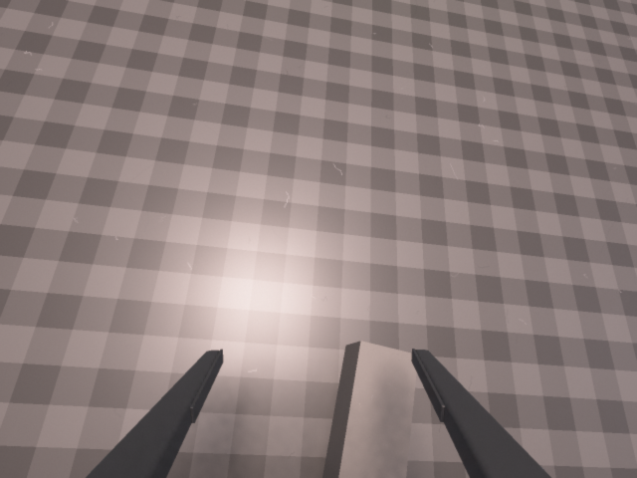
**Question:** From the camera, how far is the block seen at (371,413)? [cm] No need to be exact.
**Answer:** Roughly 19 centimetres.

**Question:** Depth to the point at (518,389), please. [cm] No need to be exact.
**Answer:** About 24 centimetres.

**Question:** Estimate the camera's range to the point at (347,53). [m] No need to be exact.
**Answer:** The point at (347,53) sits about 0.33 metres away.

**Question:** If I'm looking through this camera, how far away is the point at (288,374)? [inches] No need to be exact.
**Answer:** The point at (288,374) sits about 9 inches away.

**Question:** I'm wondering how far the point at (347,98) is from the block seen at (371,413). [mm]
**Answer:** roughly 254 millimetres

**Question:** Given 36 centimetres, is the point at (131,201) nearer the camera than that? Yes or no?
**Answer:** Yes

